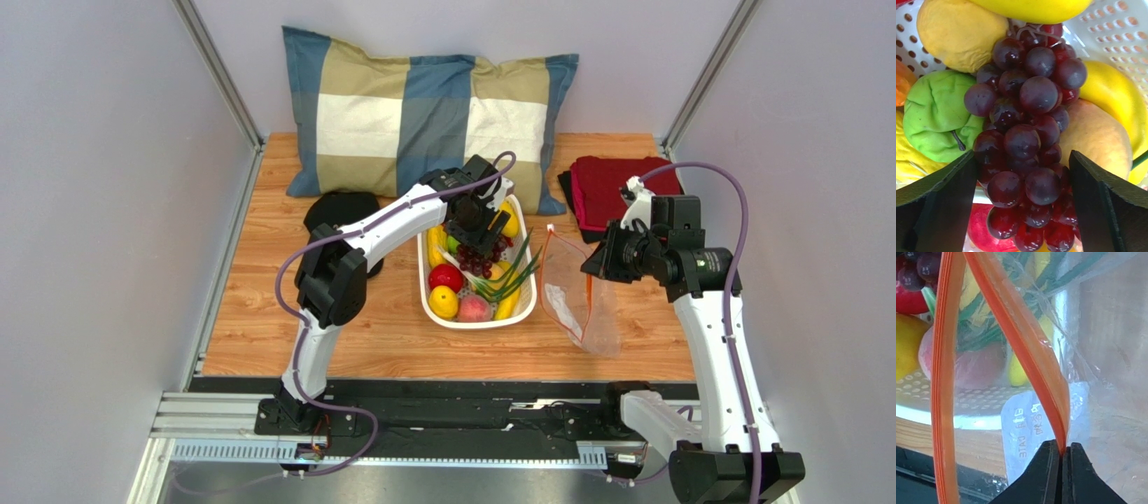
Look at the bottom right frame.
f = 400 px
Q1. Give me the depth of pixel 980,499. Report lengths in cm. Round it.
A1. 47 cm

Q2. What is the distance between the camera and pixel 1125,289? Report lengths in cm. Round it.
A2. 35 cm

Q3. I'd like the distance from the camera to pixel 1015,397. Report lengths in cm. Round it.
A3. 36 cm

